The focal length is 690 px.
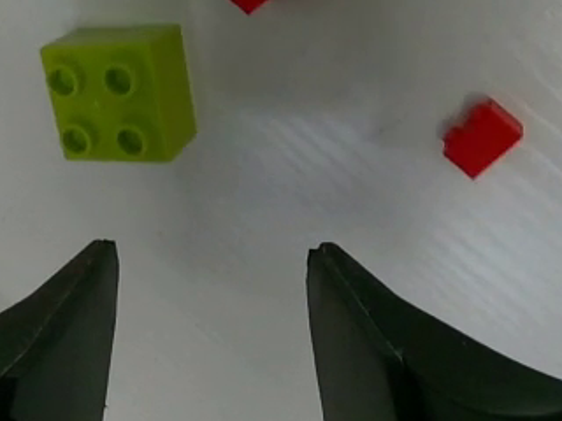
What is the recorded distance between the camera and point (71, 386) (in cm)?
10.0

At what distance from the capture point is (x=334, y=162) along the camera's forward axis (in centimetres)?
18.2

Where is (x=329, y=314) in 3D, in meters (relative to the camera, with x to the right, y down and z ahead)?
(0.008, 0.018, 0.123)

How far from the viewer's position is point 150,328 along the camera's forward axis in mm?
229

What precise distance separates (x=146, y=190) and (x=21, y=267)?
63 mm

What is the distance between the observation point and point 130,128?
0.167 metres

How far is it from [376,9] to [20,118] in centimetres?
11.1

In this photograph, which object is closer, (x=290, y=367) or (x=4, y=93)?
(x=4, y=93)

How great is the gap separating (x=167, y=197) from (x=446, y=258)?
80 mm

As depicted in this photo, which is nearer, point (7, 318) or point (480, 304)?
point (7, 318)

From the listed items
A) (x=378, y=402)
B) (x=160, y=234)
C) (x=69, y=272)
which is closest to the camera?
(x=378, y=402)

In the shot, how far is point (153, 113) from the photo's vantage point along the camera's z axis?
0.167 m

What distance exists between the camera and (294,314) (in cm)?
21.0

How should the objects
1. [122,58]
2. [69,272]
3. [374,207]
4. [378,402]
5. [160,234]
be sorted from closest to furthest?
1. [378,402]
2. [69,272]
3. [122,58]
4. [374,207]
5. [160,234]

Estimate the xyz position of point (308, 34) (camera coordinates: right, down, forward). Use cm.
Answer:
(0.6, -4.3, 16.7)

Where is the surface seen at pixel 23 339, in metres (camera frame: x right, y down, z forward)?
(-0.034, 0.017, 0.090)

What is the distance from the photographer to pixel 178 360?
23.2 centimetres

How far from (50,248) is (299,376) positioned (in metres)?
0.090

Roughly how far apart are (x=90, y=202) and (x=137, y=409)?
0.084 meters

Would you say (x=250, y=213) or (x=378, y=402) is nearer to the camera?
(x=378, y=402)

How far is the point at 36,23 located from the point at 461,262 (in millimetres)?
133

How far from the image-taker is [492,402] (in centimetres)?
6.9

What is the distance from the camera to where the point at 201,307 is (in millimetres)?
219
